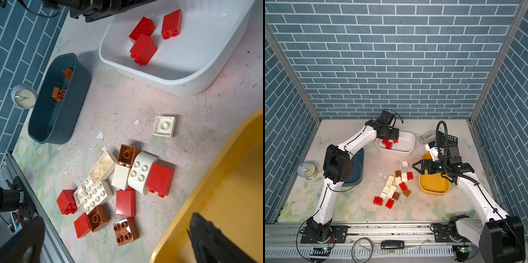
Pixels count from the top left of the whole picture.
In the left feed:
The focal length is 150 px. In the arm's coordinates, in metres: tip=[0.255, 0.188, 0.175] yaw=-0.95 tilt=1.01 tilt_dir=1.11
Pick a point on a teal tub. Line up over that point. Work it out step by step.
Teal tub: at (80, 91)
Spot straight below the gripper: (180, 208)
Error right in the image ≈ -0.205 m
Error up in the image ≈ 0.268 m
Image right, in the arm's axes = (cos(yaw), sin(yaw)) = (cos(-0.95), sin(-0.95)) = (0.582, -0.813)
Image up, in the arm's axes = (-sin(yaw), cos(yaw)) = (0.813, 0.582)
Move = error right × image right + error up × image up = -0.205 × (0.582, -0.813) + 0.268 × (0.813, 0.582) = (0.099, 0.323) m
Target = tip + move = (0.255, 0.188) + (0.099, 0.323) = (0.354, 0.511) m
Length of the move = √(0.099² + 0.323²) = 0.338 m
Lined up to begin with (within 0.02 m)? 0.338 ≥ 0.02, so no
